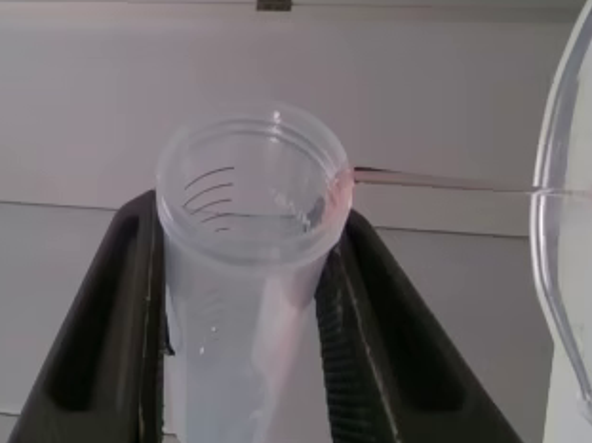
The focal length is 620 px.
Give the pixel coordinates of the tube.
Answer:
(235,312)

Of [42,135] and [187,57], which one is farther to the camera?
[42,135]

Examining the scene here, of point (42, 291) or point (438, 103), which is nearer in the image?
point (438, 103)

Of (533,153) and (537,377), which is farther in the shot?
(537,377)

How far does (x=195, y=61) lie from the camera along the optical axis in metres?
0.835

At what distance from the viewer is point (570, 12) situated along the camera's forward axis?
0.786 meters

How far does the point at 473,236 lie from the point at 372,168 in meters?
0.241

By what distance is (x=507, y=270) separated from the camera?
1.088 meters

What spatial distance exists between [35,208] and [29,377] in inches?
12.70

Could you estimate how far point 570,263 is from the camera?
4.97 inches

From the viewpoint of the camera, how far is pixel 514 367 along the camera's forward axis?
1089 millimetres

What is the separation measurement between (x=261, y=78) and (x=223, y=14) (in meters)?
0.105

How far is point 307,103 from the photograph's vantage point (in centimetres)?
88.0

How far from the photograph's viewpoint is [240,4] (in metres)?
0.792

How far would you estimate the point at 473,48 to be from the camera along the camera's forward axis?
0.806 metres

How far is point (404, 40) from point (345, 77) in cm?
8.6

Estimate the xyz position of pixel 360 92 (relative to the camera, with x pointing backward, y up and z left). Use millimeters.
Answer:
(-862, 173, -82)

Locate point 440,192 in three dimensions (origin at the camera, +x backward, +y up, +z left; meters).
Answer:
(-1.016, 0.043, -0.217)
